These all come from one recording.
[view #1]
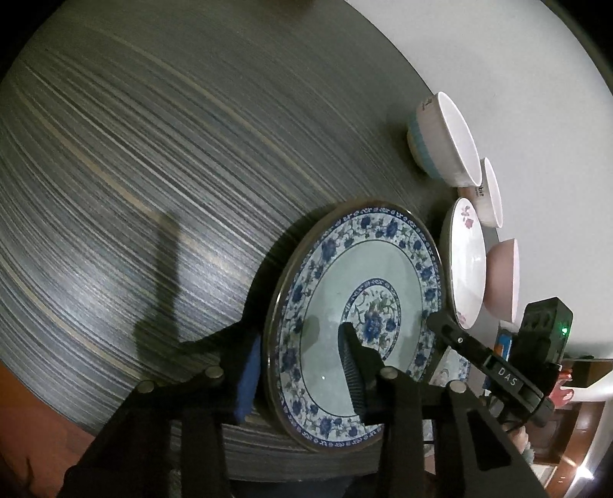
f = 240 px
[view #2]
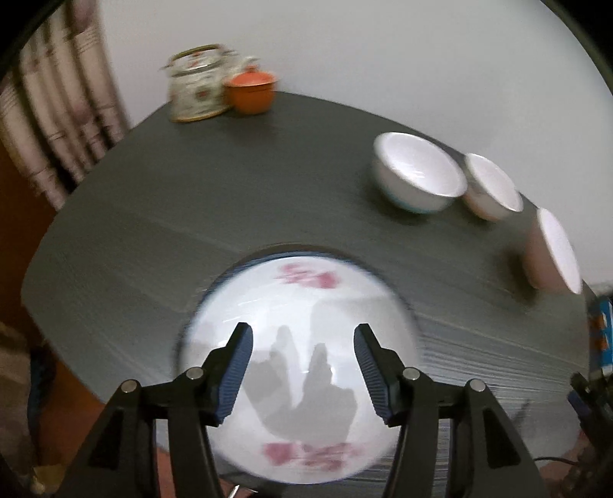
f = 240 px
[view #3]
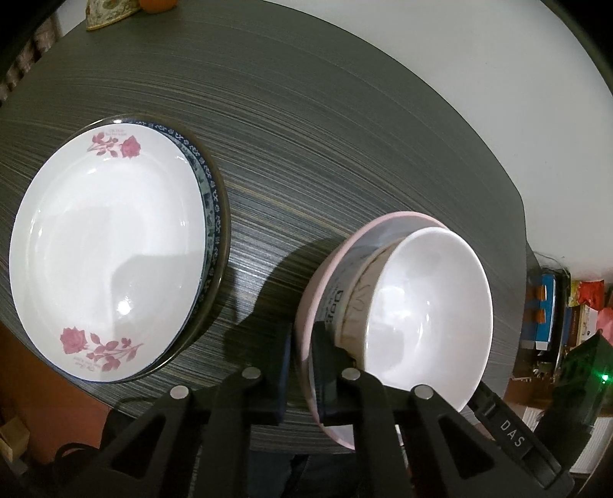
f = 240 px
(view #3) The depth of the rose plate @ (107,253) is 113 millimetres.
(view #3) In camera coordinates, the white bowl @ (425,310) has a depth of 186 millimetres.
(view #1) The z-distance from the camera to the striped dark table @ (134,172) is 92 millimetres.
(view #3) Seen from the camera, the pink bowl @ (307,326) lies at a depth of 112 millimetres.
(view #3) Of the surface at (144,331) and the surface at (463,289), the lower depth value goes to the surface at (144,331).
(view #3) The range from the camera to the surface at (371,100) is 208 millimetres.
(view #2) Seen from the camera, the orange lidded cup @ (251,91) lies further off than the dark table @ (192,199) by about 41 millimetres.
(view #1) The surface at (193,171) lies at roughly 111 millimetres from the camera.
